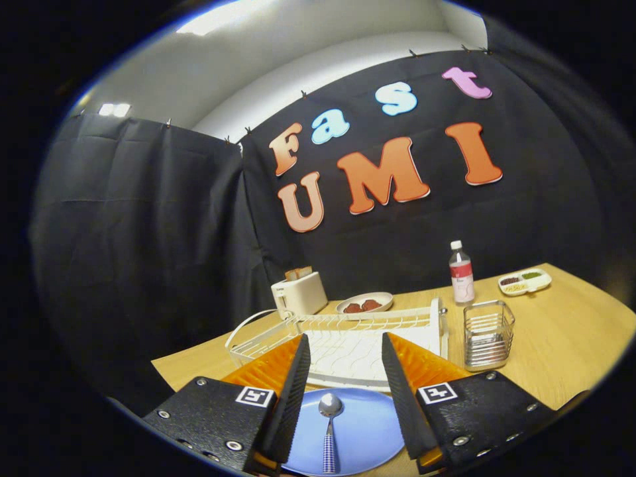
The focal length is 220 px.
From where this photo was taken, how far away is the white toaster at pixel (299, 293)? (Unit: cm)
The camera is 71.4 cm from the white toaster at pixel (299, 293).
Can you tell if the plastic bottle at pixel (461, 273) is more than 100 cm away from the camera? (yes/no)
No.
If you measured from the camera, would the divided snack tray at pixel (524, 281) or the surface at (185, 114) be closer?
The divided snack tray at pixel (524, 281) is closest.
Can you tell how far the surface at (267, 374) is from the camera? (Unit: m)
Roughly 0.091 m.
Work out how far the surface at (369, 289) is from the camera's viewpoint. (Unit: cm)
I'd say 93.3 cm.
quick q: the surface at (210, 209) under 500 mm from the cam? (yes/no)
No.
